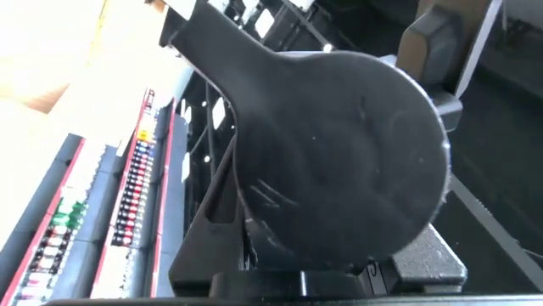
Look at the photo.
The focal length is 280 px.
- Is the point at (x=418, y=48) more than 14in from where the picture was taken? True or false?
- False.
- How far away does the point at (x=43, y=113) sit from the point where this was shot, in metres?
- That's 0.860m.
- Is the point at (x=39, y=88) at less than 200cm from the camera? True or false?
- True.
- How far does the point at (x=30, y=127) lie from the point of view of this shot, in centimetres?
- The depth is 80.3cm.
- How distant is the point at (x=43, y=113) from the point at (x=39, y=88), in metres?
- Looks like 0.078m.
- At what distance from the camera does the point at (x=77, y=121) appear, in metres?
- The point at (x=77, y=121) sits about 0.932m away.
